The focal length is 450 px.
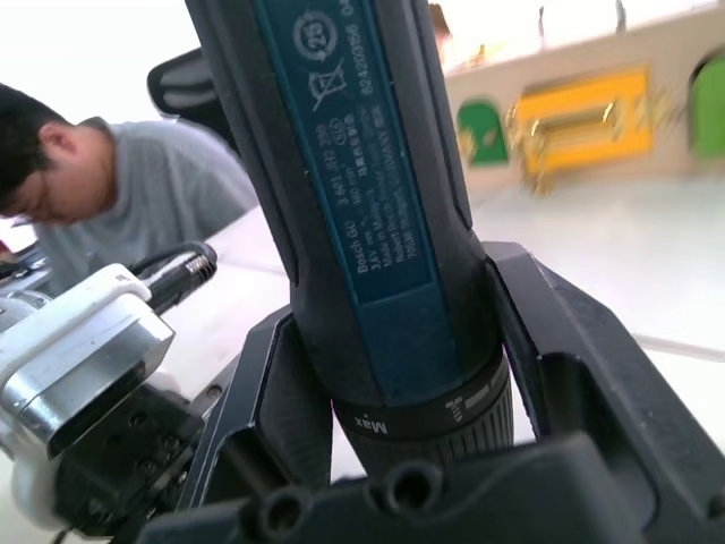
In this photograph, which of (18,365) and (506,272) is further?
(18,365)

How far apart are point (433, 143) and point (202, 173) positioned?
0.839m

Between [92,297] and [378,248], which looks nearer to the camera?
[378,248]

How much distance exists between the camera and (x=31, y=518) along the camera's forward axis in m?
0.147

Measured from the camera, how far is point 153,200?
2.680 ft

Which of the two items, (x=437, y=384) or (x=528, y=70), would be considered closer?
(x=437, y=384)

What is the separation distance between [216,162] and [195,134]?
65 millimetres

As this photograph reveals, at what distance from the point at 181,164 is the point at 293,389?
82.9 centimetres

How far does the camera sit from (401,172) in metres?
0.061

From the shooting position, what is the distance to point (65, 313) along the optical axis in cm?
11.5

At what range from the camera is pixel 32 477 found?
13.9cm

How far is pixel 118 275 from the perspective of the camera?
0.123m

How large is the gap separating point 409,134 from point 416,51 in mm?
11

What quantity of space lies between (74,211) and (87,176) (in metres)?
0.070

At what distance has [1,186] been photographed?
27.89 inches

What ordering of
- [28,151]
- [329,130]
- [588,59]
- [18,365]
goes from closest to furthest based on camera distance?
1. [329,130]
2. [18,365]
3. [588,59]
4. [28,151]

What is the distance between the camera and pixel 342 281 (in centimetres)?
6.7

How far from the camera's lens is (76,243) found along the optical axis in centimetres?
84.7

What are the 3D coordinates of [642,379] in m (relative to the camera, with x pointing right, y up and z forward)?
(0.035, -0.014, 0.055)

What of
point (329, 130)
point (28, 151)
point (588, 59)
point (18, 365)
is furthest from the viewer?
point (28, 151)

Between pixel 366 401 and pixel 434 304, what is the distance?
21 millimetres

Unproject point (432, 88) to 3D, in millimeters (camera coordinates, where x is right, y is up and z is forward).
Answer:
(10, 26, 62)

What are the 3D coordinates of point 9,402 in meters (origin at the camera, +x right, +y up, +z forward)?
(-0.084, -0.031, 0.104)
